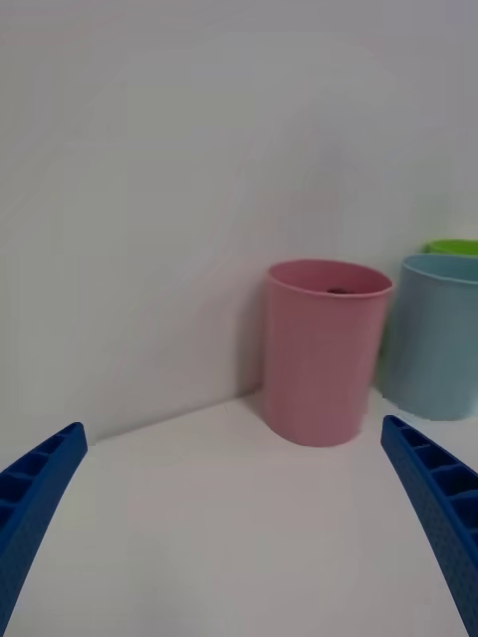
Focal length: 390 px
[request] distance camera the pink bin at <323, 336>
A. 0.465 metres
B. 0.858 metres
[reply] A
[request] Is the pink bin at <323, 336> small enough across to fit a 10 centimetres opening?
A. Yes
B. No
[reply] B
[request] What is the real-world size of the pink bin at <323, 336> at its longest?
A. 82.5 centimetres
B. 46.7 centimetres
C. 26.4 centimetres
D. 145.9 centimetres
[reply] C
